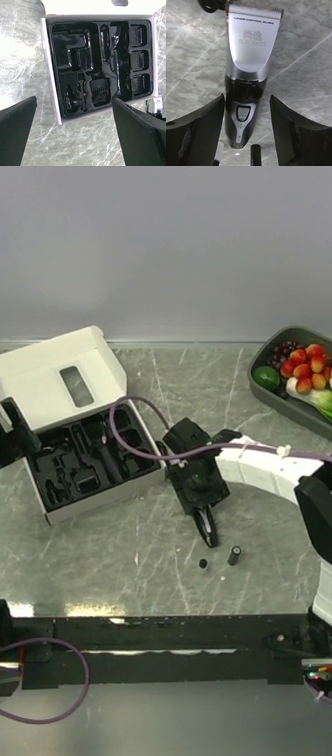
end effector advance needed to reach the black tray located at column 69, row 58 (centimetres):
16.1
the black tray located at column 69, row 58 horizontal side vs hand:
left
